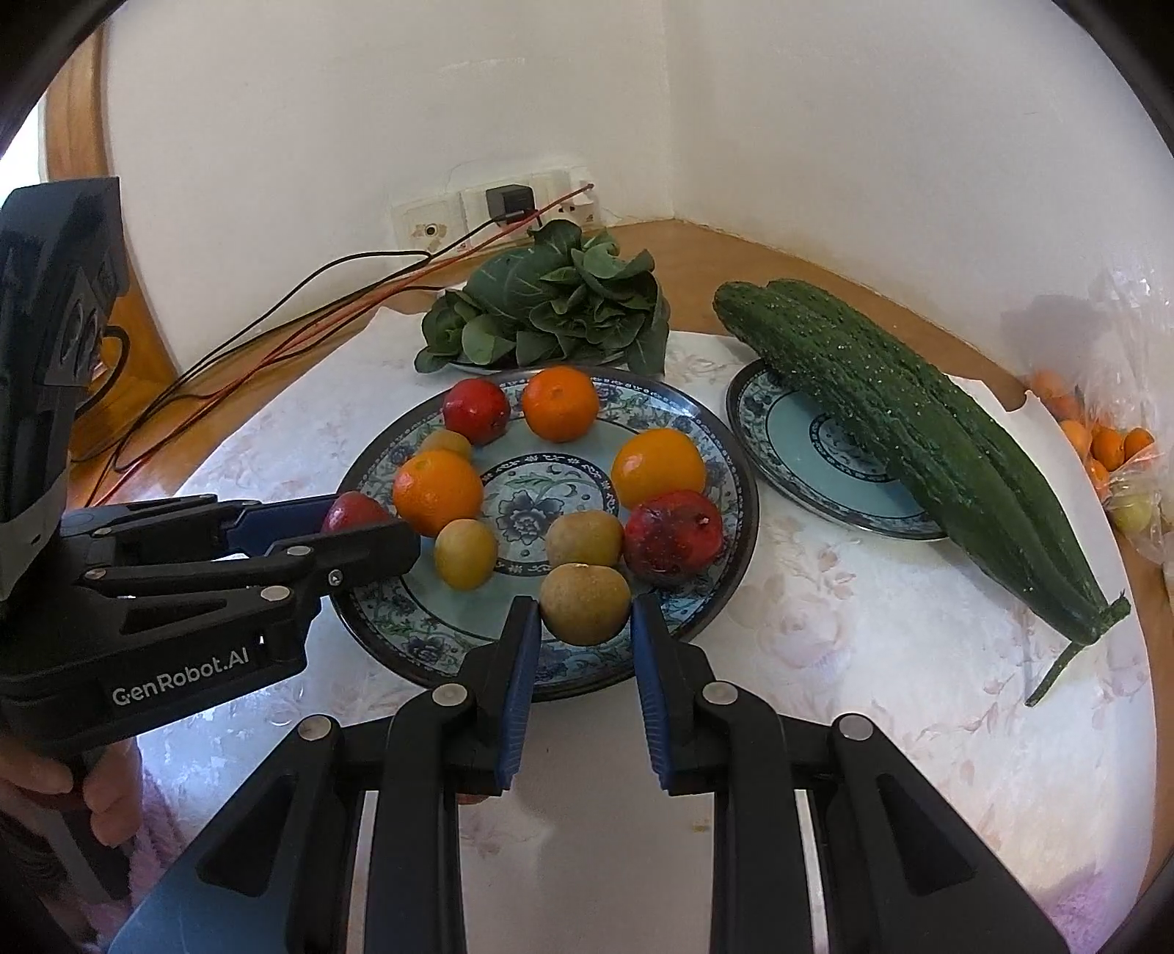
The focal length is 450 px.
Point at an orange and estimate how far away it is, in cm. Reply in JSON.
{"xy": [658, 461], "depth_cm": 15.8}
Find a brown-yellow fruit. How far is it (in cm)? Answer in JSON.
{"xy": [585, 601], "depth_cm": 11.3}
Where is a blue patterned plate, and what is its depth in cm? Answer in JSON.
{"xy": [792, 442], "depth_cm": 20.5}
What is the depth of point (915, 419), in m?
0.143
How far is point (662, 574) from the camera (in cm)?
13.8
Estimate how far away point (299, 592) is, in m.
0.091
